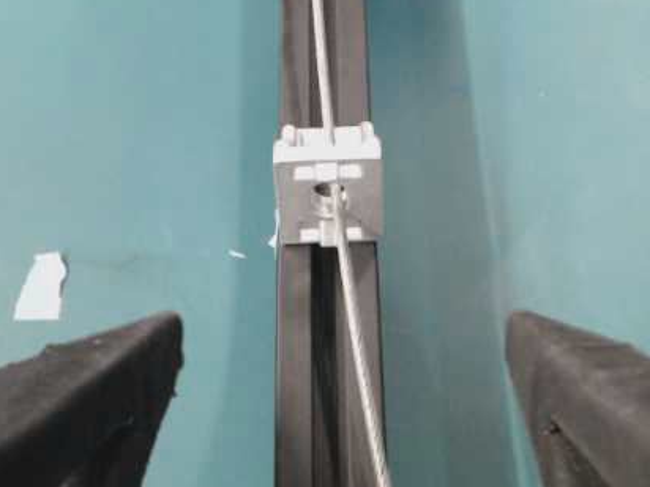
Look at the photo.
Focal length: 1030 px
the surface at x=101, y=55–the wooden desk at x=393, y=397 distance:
wooden desk not found
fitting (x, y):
x=328, y=189
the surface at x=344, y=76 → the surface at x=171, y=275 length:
2.5 in
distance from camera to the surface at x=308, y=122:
8.6 in
